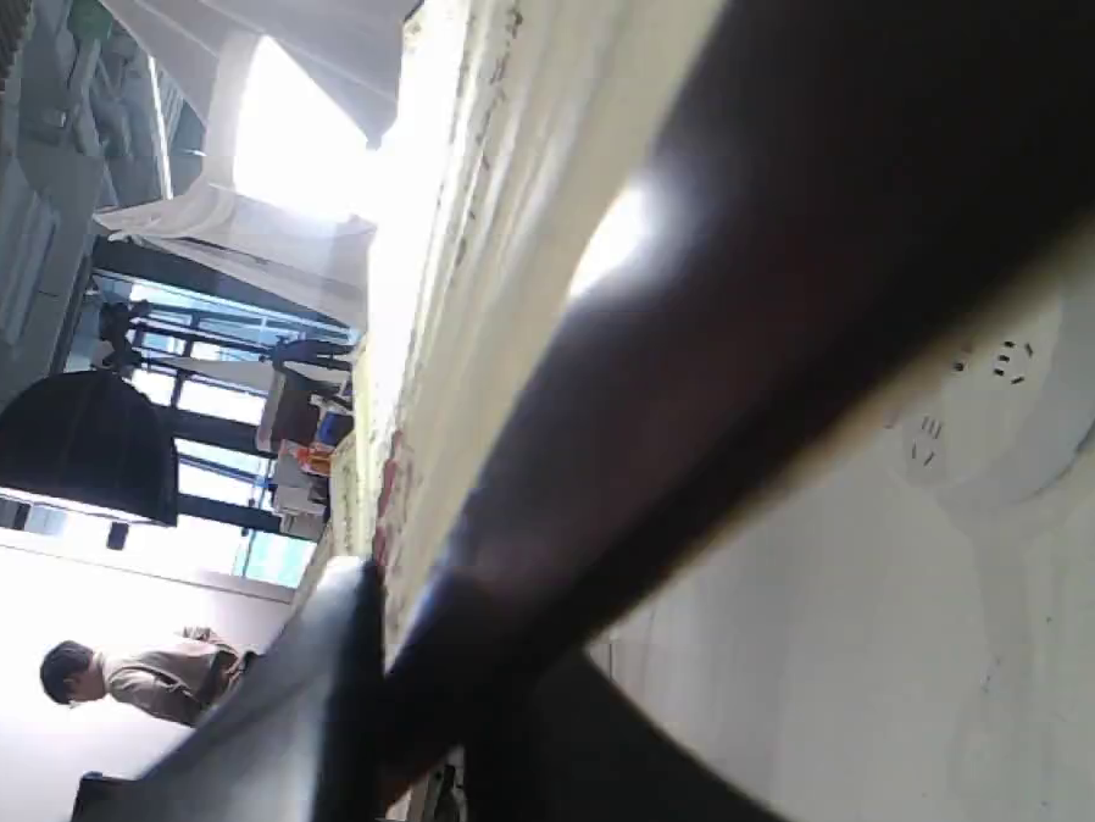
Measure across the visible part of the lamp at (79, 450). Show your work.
Physical size ≈ 50.0 cm
Edges: (69, 509), (95, 371)
Apparent size = √((95 − 69)² + (509 − 371)²) = 140 px
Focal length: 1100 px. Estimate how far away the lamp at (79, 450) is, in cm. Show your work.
Depth = focal length × physical size / apparent size = 1100 × 50.0 / 140 = 392.9 cm
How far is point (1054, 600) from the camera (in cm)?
46.0
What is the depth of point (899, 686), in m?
0.551
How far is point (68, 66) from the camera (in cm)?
530.1
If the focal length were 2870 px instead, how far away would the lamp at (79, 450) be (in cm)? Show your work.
Depth = focal length × physical size / apparent size = 2870 × 50.0 / 140 = 1025.0 cm
